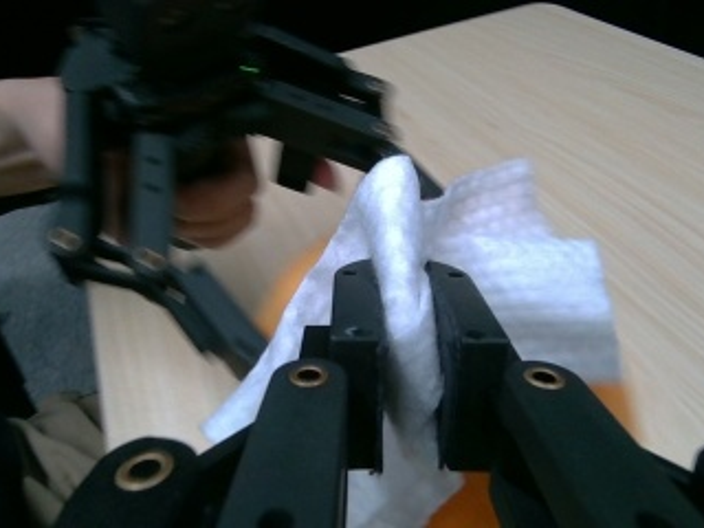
How far is the surface at <372, 146> from the surface at <342, 69>? (Unit: inches) 1.5 in
The surface at <333, 394>: less than 1 in from camera? nope
Tell me the distance from the viewpoint to the surface at <372, 146>. (Unit: inches) 7.0 in
For the surface at <487, 381> and the surface at <342, 69>, which is farther from the camera? the surface at <342, 69>
How far away from the viewer does the surface at <172, 97> sit? (Unit: inches) 6.2 in
Can you tell how far the surface at <27, 366> is from the camera? (Unit: inches) 42.1 in
Along the viewing direction, how far away is the surface at <610, 64>? (Unit: inches) 19.3 in
Measure how far the surface at <333, 394> and the surface at <610, 64> are from each other. (Unit: inches) 21.7 in
